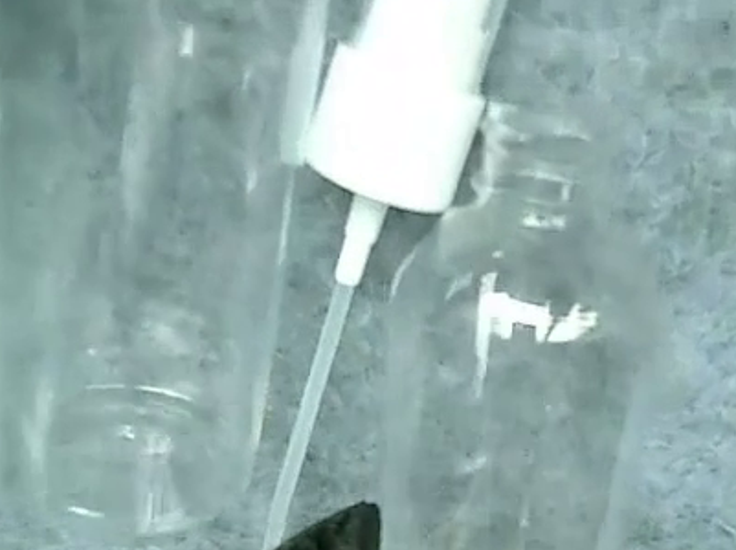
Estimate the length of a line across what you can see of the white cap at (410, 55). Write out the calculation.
Real span ≈ 1.7 cm
Edges: (356, 38), (480, 78)
Span in the image = √((480 - 356)² + (78 - 38)²) = 130 px
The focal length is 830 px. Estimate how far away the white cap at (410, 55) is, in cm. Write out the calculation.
Distance = focal length · real span / span in the image = 830 · 1.7 / 130 = 10.9 cm
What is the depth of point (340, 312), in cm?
14.3
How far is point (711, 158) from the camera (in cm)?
13.0
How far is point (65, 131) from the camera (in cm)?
13.0
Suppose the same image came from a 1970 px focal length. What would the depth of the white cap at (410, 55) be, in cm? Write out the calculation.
Distance = focal length · real span / span in the image = 1970 · 1.7 / 130 = 25.8 cm
